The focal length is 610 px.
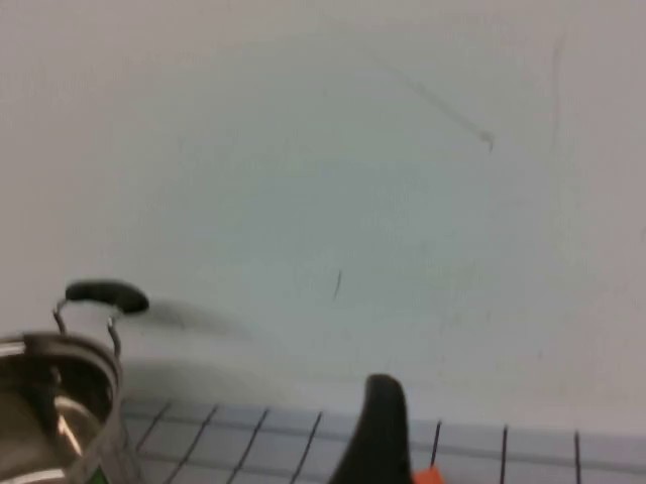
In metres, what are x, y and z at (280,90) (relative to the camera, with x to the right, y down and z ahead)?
(-0.026, -0.106, 0.393)

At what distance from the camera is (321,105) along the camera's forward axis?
39.0 cm

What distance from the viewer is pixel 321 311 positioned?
46.5 centimetres

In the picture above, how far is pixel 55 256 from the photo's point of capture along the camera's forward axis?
522mm

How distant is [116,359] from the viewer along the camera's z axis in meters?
0.446

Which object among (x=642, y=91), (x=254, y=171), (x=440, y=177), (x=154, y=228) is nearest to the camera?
(x=642, y=91)

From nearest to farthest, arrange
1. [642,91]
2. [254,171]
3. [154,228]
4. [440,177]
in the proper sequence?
[642,91]
[440,177]
[254,171]
[154,228]

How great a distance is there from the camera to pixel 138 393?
0.564 m

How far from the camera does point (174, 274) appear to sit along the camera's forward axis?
0.491m

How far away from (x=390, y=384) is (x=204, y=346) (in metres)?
0.426

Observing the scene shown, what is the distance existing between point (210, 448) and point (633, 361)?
31.6 cm

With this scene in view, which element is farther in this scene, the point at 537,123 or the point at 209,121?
the point at 209,121

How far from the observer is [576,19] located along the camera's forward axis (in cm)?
32.8

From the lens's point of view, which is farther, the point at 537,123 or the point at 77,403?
the point at 77,403

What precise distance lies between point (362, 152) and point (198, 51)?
12.4 cm

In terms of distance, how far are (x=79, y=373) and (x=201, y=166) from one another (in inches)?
7.25

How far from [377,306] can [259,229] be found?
0.337ft

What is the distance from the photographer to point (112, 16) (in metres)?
0.405

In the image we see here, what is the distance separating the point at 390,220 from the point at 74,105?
0.243 m

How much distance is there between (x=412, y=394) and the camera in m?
0.475

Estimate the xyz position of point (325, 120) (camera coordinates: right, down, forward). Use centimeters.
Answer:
(0.3, -8.7, 39.4)

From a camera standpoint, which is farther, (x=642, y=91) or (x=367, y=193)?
(x=367, y=193)

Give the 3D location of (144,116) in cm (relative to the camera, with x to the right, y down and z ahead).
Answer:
(-12.4, -9.8, 43.2)
